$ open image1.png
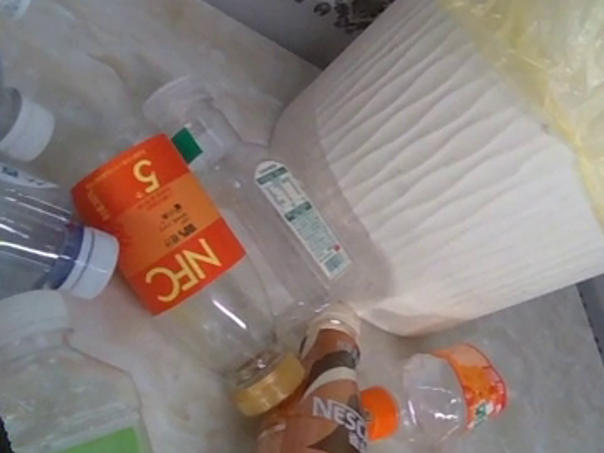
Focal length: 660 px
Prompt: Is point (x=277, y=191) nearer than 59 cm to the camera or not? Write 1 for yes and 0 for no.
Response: 1

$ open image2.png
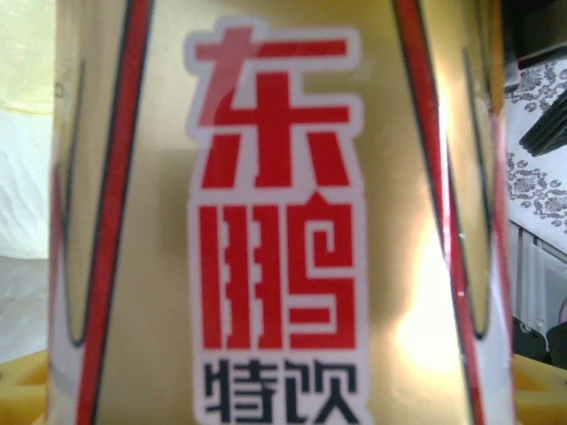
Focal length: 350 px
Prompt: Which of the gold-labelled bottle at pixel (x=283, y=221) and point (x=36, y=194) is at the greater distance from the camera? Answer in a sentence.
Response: Point (x=36, y=194) sits farther back.

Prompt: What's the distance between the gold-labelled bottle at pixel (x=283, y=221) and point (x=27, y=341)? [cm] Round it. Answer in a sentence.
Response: They're about 35 cm apart.

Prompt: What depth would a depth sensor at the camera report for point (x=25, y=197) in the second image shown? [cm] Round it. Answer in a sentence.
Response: Point (x=25, y=197) in the second image shown sits about 26 cm away.

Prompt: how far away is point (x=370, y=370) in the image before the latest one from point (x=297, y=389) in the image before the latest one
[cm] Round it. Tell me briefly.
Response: Straight line: 12 cm.

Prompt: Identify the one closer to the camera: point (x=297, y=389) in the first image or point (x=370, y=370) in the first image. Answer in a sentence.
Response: Point (x=297, y=389) in the first image is in front.

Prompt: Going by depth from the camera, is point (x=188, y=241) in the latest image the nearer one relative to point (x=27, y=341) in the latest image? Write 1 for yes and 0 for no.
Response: 1

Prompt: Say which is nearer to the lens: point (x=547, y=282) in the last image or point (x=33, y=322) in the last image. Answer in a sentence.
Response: Point (x=33, y=322) in the last image is the nearer one.

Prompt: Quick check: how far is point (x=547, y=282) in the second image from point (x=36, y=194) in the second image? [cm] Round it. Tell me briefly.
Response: 70 cm

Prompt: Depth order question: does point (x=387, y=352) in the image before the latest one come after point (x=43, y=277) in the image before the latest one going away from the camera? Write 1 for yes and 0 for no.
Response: 1

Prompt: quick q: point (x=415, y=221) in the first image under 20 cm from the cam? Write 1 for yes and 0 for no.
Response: 0

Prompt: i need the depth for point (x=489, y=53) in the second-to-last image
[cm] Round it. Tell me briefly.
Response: Looks like 32 cm.

